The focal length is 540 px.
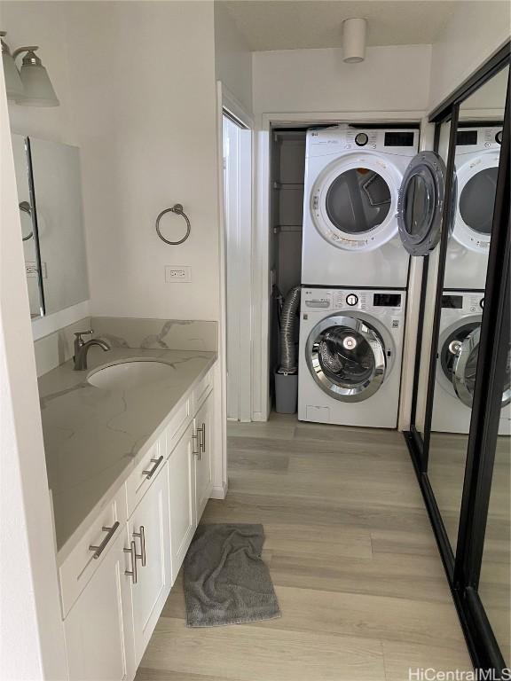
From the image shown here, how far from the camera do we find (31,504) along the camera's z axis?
103cm

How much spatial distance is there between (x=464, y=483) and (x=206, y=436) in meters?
1.21

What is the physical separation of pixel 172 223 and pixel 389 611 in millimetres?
1991

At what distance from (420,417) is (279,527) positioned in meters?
1.38

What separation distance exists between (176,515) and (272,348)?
2247mm

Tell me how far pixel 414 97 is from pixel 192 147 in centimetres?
161

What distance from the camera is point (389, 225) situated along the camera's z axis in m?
3.57

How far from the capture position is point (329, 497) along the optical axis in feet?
9.91

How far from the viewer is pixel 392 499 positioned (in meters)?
3.00

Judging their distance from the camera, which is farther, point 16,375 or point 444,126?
point 444,126

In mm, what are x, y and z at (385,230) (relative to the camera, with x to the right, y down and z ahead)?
(859, -724, 3580)

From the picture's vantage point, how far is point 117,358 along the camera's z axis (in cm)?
265

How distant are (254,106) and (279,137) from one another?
2.24ft

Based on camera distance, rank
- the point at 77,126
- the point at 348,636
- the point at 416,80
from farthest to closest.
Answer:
1. the point at 416,80
2. the point at 77,126
3. the point at 348,636

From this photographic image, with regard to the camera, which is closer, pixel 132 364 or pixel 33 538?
pixel 33 538

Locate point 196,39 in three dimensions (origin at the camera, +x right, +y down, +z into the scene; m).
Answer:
(-0.27, -1.36, 2.45)

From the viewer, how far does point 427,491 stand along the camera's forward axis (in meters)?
2.96

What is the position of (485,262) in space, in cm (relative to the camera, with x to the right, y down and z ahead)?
(88, -30, 207)

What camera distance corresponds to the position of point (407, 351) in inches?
147

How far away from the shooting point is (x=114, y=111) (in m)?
2.59

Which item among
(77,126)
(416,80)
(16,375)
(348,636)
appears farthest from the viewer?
(416,80)

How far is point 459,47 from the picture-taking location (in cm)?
248
